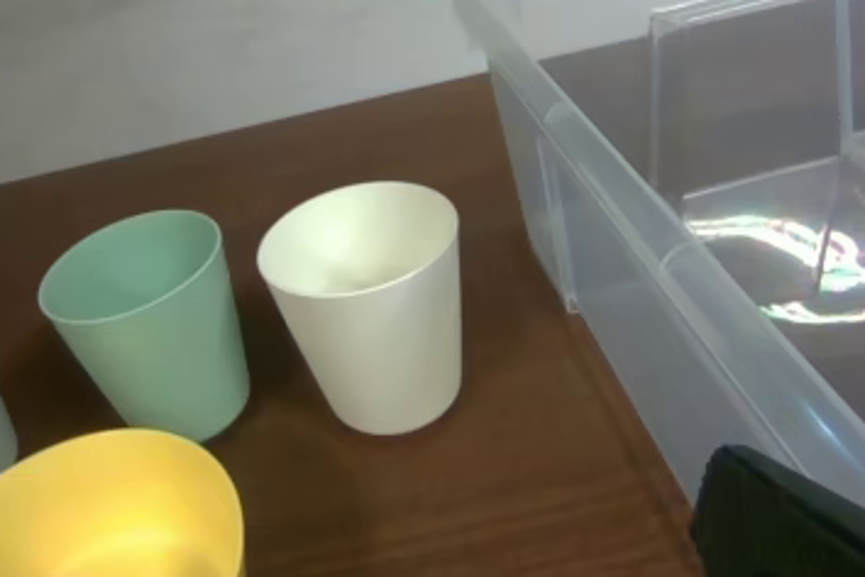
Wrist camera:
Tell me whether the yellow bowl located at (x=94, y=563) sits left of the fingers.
yep
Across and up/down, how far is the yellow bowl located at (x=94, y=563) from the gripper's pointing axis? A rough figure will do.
left by 9 centimeters, down by 18 centimeters
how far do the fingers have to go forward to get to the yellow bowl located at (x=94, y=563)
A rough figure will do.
roughly 14 centimeters
